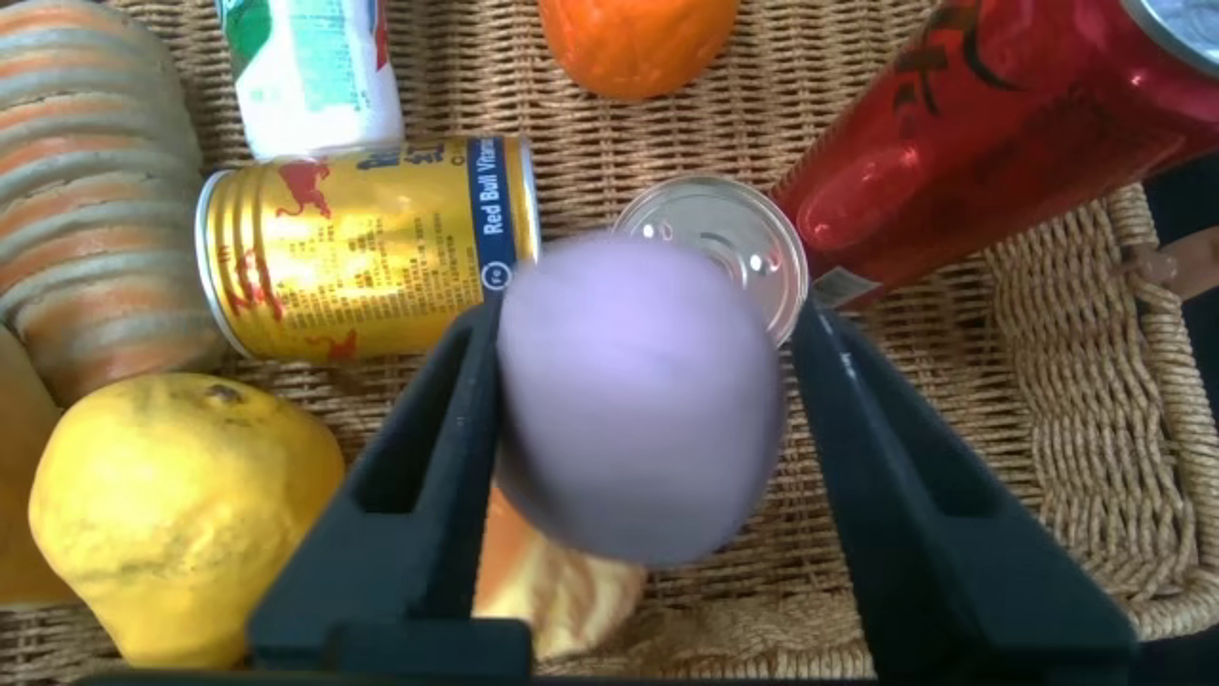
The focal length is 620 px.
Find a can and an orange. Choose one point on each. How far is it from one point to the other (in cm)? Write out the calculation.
Can: pixel (357, 244), depth ~ 16.8 cm
Orange: pixel (633, 46), depth ~ 20.2 cm
Gap in the image plane ~ 10.4 cm
Depth gap = 20.2 - 16.8 = 3.4 cm
Straight-line distance = sqrt(gap in the image plane**2 + depth gap**2) = sqrt(10.4**2 + 3.4**2) = 10.9 cm
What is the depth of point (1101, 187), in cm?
13.1
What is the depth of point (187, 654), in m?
0.161
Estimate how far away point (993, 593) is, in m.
0.074
